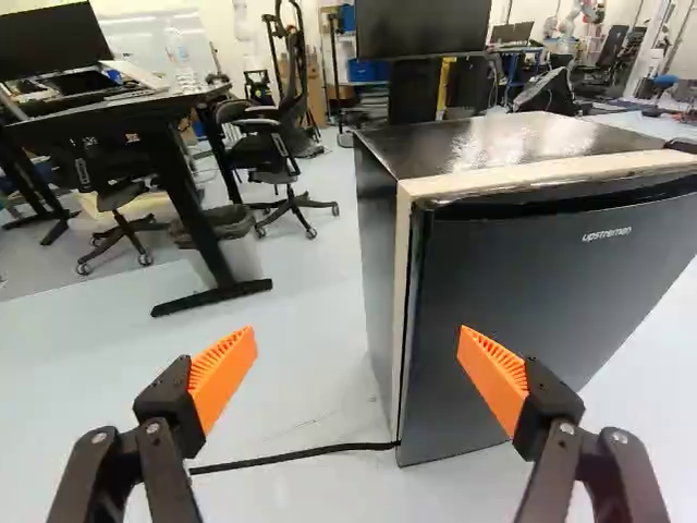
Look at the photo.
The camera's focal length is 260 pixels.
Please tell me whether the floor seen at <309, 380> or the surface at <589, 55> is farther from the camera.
the surface at <589, 55>
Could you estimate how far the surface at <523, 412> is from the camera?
approx. 0.113 m
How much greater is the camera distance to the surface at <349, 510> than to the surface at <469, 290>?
approx. 0.345 m
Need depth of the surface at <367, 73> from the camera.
approx. 3.865 m
